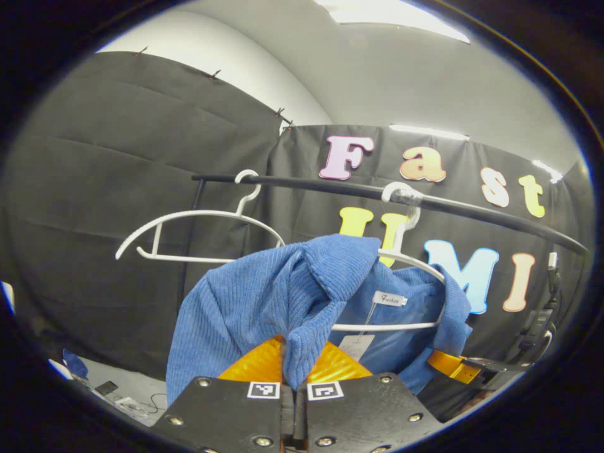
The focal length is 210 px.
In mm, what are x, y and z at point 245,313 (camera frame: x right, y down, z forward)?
(-49, 86, 154)

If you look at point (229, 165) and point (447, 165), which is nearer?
point (447, 165)

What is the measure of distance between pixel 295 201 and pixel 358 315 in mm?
918

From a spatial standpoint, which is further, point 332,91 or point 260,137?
point 332,91

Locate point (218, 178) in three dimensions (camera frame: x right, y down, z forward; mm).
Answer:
(-184, -121, 408)

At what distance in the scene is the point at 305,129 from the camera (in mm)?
1246

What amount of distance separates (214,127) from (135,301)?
3.572ft

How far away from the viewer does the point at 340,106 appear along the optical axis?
2.486 metres

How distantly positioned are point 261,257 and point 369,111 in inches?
124.81

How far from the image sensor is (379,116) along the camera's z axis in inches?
97.71

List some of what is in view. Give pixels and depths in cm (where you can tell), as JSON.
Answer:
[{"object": "white hanger", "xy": [399, 236]}, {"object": "floor", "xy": [131, 377]}, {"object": "blue ribbed garment", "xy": [257, 308], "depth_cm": 15.6}, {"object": "black rail", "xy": [452, 207], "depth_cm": 19.2}]

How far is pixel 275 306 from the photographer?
14.3 centimetres

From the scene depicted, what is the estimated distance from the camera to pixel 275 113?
50.00 inches

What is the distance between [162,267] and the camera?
742 millimetres

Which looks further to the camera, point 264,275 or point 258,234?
point 258,234

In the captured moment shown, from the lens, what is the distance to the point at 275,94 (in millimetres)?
1611

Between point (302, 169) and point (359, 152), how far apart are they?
13.71 inches

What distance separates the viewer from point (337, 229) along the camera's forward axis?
0.957 meters
